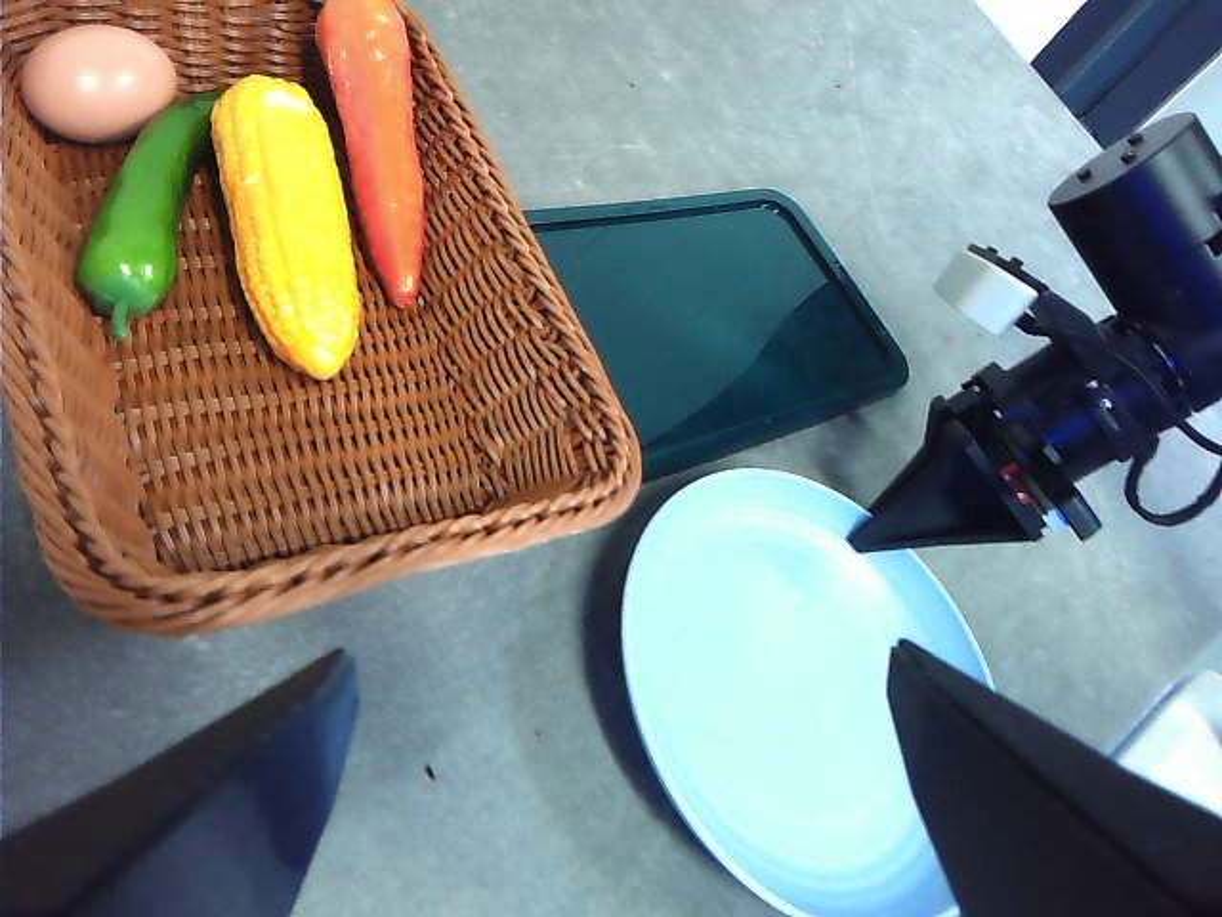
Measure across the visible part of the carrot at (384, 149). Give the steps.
Actual size ≈ 3.1 cm
Endpoints: (348, 158), (417, 142)
Apparent size = √((417 - 348)² + (158 - 142)²) = 71 px
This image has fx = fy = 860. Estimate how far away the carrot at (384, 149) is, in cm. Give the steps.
Depth = focal length × actual size / apparent size = 860 × 3.1 / 71 = 37.5 cm
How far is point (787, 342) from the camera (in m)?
0.514
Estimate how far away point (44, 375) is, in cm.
25.3
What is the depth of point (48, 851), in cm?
7.4
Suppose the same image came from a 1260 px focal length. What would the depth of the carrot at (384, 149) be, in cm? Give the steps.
Depth = focal length × actual size / apparent size = 1260 × 3.1 / 71 = 55.0 cm
